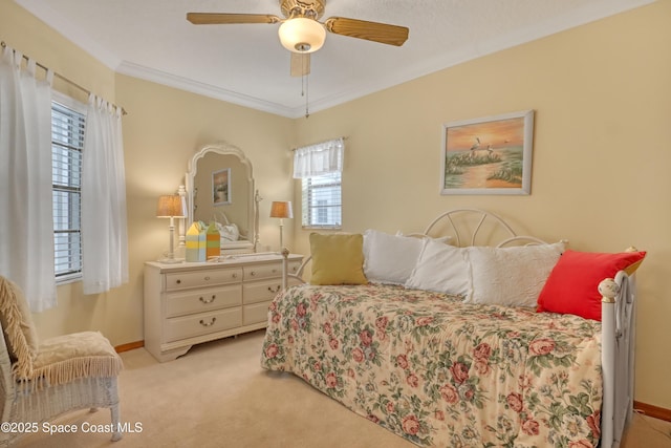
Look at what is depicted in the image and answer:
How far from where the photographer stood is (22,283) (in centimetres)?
187

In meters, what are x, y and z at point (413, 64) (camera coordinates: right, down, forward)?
(0.67, -1.38, 2.99)

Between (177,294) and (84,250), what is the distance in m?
0.74

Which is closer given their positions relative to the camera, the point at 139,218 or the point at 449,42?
the point at 449,42

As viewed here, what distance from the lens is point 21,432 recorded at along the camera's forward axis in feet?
5.04

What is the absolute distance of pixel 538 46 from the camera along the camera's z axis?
94.4 inches

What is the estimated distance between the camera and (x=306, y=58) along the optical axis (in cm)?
218

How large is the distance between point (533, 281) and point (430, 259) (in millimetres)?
707

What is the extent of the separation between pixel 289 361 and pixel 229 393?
45 cm

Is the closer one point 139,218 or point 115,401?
point 115,401

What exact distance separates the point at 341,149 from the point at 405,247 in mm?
1402

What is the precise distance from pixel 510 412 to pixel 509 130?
190 cm

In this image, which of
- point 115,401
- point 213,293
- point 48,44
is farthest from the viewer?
point 213,293

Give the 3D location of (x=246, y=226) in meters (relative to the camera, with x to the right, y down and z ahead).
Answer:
(-0.98, 0.02, 3.83)

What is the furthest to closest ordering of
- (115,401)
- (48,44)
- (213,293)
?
1. (213,293)
2. (48,44)
3. (115,401)

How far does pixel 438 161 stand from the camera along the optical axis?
2945 mm

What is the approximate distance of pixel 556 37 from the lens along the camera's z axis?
2.32 m

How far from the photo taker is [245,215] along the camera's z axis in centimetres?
383

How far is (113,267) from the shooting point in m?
2.71

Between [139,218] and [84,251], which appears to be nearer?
[84,251]

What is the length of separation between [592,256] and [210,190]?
10.4 ft

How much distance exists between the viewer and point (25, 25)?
208 centimetres

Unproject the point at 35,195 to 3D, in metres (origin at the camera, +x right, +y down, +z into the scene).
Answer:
(-1.68, -0.16, 1.94)
